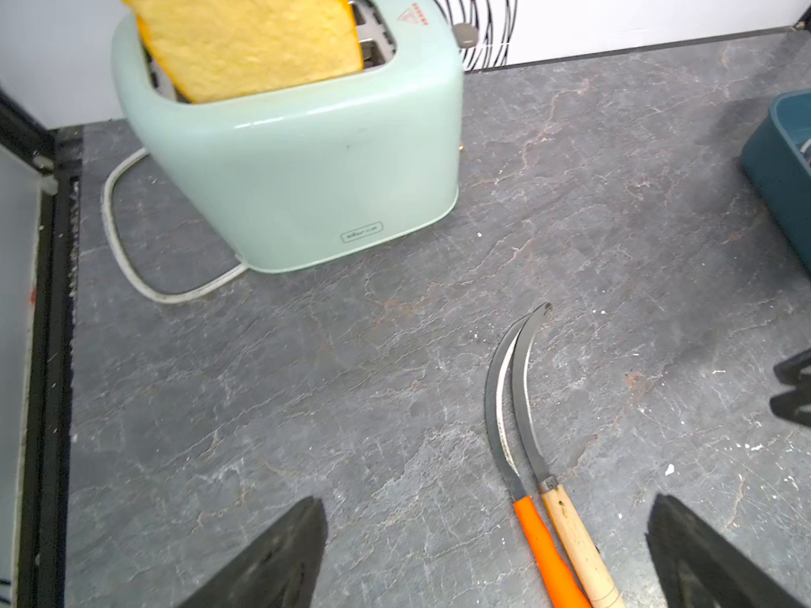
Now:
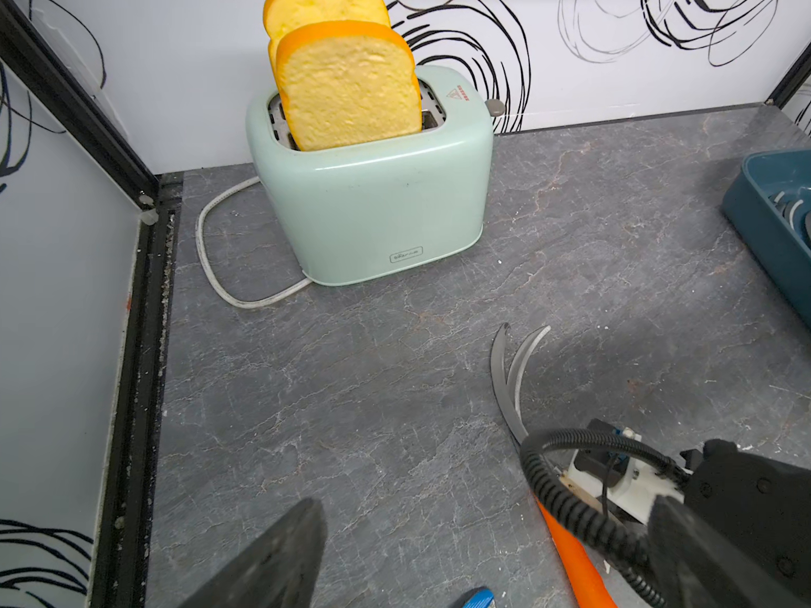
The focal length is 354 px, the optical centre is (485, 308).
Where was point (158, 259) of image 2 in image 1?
[61, 240]
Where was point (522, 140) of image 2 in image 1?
[507, 78]
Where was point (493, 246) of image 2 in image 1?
[471, 215]
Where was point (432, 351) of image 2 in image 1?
[399, 348]
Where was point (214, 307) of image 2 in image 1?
[130, 303]
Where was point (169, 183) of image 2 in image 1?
[69, 140]
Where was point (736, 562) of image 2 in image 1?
on the gripper
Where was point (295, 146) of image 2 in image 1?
[182, 97]
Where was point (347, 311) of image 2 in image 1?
[296, 302]
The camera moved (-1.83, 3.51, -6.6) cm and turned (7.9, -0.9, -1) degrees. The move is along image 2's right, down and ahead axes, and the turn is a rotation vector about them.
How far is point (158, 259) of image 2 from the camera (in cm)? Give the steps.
Same point in image 1: (61, 240)
Lens distortion: small
Without the rotation = (61, 240) rotated by (-7.9, 0.9, 1) degrees = (82, 283)
Parallax in x = 82 - 158 = -76 px
Pixels from centre = 82 - 485 = -403 px
Depth = (focal length × move right - pixels from centre × move ahead) / parallax = (354 × (-1.83) - (-403) × (-6.6)) / (-76) = (-647.82 - 2659.8) / (-76) = -3307.62 / (-76) = 43.5 cm
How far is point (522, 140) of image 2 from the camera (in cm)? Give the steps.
Same point in image 1: (507, 78)
Lens distortion: small, but non-square pixels can throw off triangulation
Estimated depth ≈ 59.6 cm
